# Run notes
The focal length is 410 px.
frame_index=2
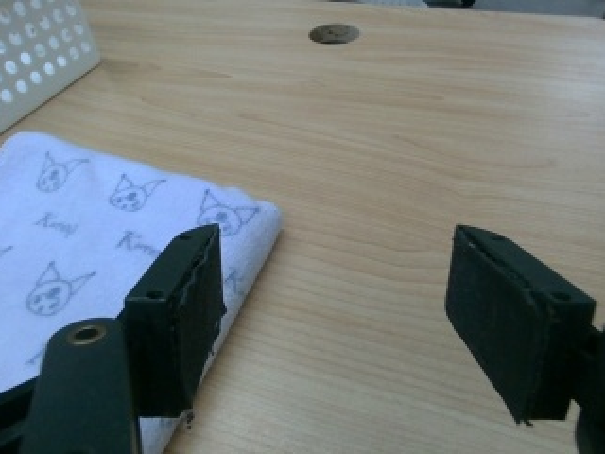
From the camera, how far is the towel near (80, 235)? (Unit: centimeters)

19.4 centimeters

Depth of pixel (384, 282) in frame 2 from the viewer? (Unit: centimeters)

19.8 centimeters

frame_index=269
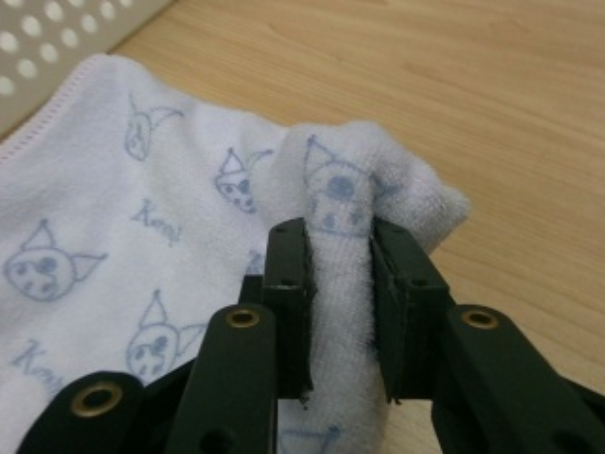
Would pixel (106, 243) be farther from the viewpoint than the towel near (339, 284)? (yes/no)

yes

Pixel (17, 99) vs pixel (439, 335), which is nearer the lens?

pixel (439, 335)

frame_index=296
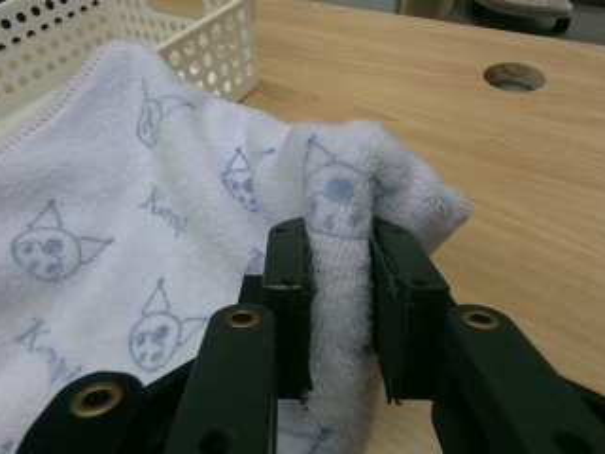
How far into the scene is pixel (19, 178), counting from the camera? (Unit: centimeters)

13.0 centimeters

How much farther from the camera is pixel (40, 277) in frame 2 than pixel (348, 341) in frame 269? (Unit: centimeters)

9.6 centimeters

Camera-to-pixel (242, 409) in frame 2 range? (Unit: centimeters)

16.1 centimeters

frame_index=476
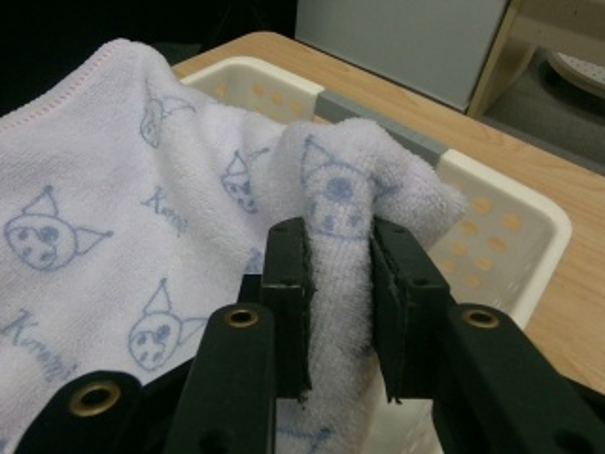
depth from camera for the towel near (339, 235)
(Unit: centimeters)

9.1 centimeters

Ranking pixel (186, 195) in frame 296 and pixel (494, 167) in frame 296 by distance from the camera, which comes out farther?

pixel (494, 167) in frame 296

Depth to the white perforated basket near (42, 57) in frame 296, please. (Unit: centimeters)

39.0 centimeters

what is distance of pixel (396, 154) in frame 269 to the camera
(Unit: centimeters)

9.7 centimeters

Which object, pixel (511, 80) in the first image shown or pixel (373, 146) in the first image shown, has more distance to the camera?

pixel (511, 80) in the first image shown

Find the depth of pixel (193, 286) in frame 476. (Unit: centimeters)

10.8 centimeters

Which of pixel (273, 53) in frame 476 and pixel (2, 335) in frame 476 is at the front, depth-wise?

pixel (2, 335) in frame 476

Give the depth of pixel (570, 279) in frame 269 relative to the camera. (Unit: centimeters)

14.7 centimeters

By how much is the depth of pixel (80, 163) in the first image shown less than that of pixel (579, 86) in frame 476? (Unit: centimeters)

126.8 centimeters

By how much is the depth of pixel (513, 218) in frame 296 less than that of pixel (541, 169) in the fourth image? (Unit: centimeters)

8.1 centimeters

